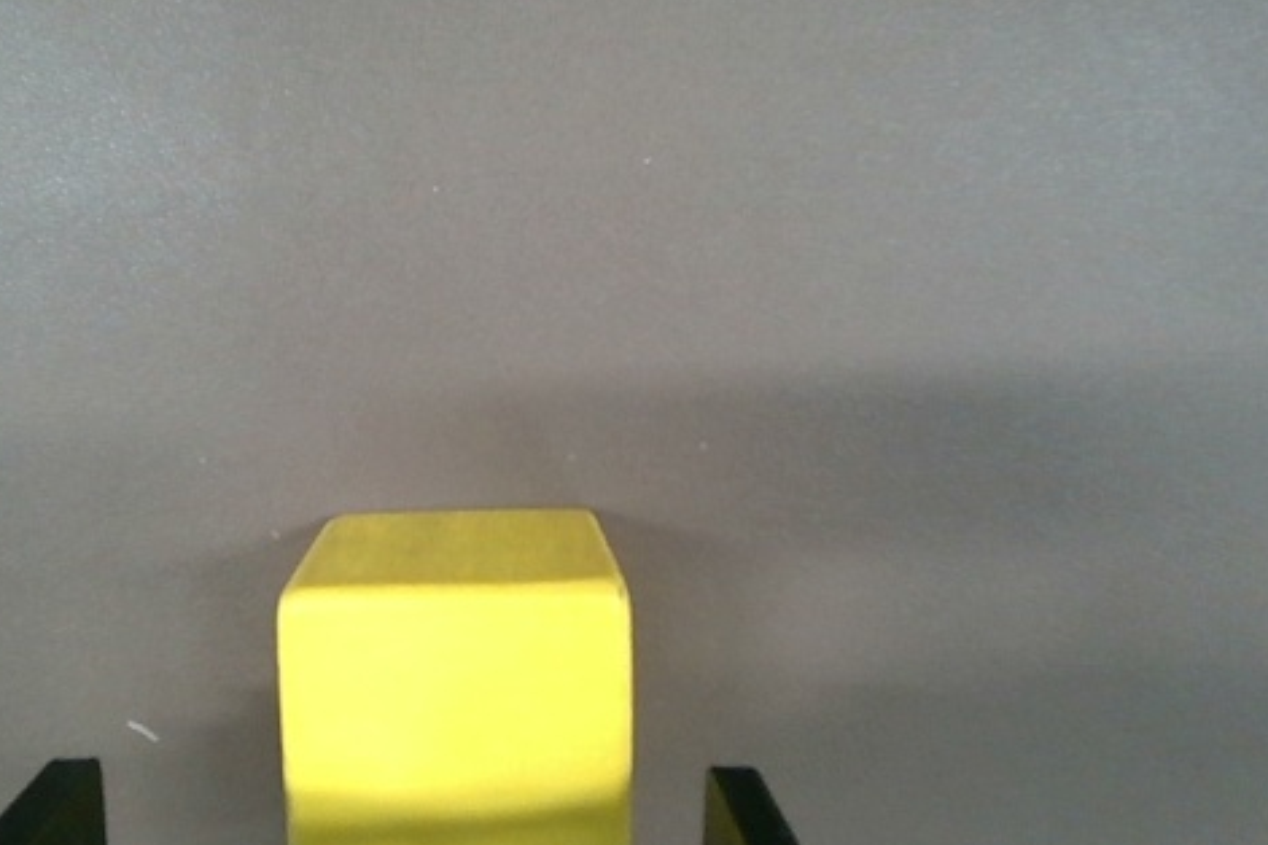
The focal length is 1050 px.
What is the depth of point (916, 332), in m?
0.19
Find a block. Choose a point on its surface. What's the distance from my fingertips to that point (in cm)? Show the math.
Where the fingertips would meet: at (414, 795), depth ~ 16.4 cm
Block: at (456, 709), depth ~ 14.3 cm
Ahead = object depth - fingertip depth = 14.3 - 16.4 = -2.1 cm
Right of the fingertips ~ 0.7 cm
Down from the fingertips ~ -2.0 cm
Total distance = sqrt(ahead**2 + right**2 + down**2) = sqrt((-2.1)**2 + 0.7**2 + (-2.0)**2) = 3.0 cm
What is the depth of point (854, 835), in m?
0.20
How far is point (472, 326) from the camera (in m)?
0.19
